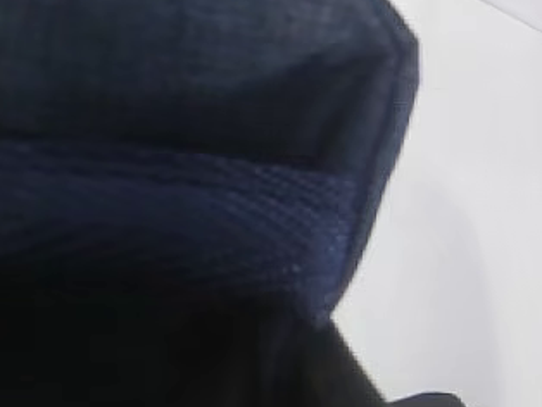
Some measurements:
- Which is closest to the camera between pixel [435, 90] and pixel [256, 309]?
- Pixel [256, 309].
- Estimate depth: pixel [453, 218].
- 22.8 in.
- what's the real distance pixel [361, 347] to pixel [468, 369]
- 4.3 in.
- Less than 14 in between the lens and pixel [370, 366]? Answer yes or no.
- No.
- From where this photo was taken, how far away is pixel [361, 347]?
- 19.3 in.
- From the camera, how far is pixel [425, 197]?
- 22.1 in.
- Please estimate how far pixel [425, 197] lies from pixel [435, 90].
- 3.2 in.
